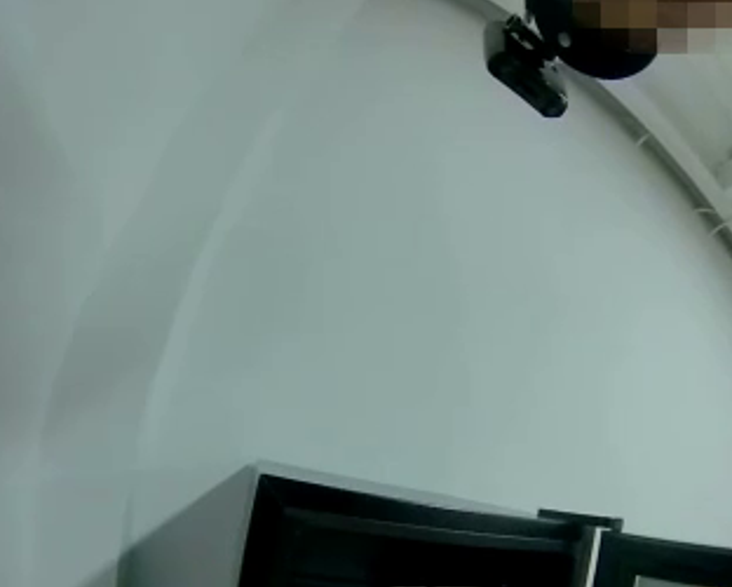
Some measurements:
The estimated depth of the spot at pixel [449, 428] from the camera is 63 centimetres.
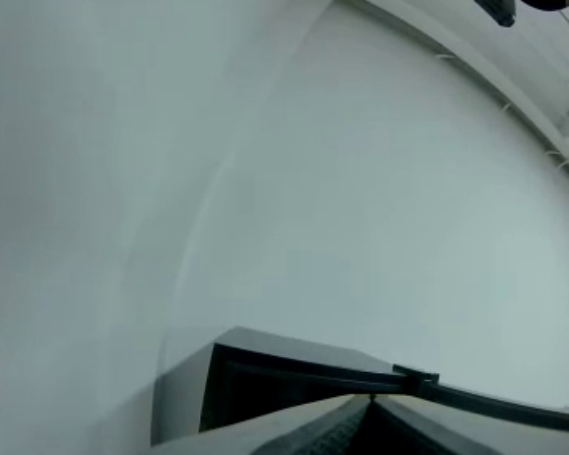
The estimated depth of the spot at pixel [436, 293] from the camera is 74 centimetres.
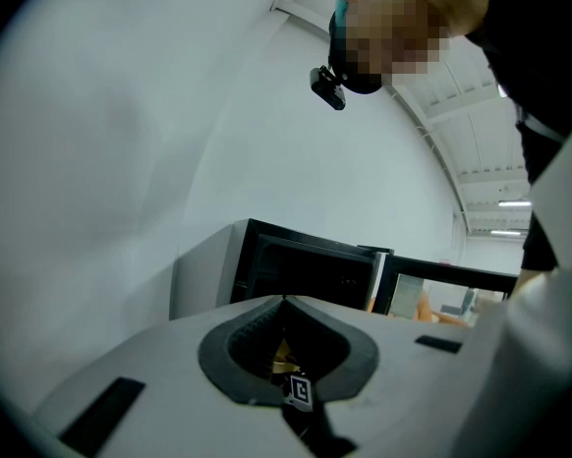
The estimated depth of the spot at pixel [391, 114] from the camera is 100 centimetres.
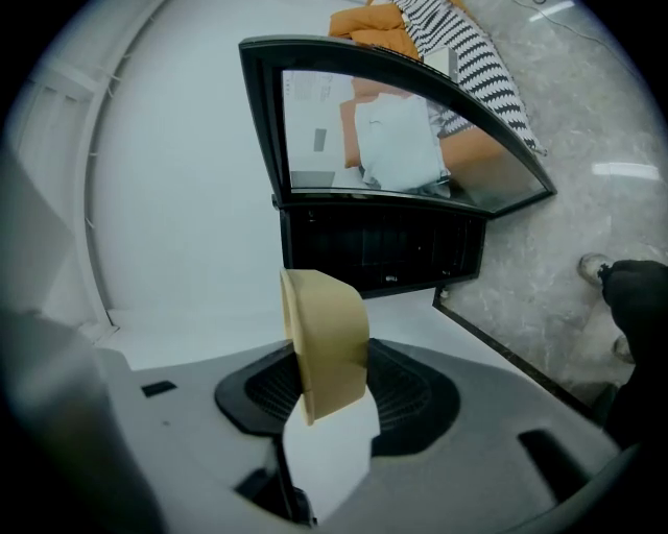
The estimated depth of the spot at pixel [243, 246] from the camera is 76 centimetres.
